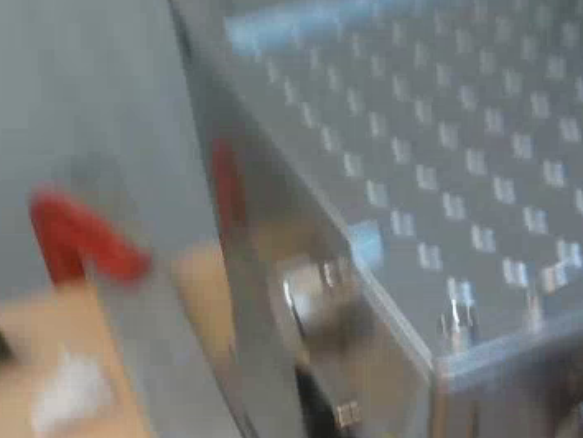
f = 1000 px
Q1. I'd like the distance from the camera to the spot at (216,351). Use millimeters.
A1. 722 mm.

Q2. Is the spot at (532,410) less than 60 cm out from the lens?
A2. yes

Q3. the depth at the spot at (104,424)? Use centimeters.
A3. 70.1 cm, roughly.

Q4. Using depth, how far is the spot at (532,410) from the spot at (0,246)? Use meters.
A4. About 0.662 m apart.

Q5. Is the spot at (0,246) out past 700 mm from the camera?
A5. yes

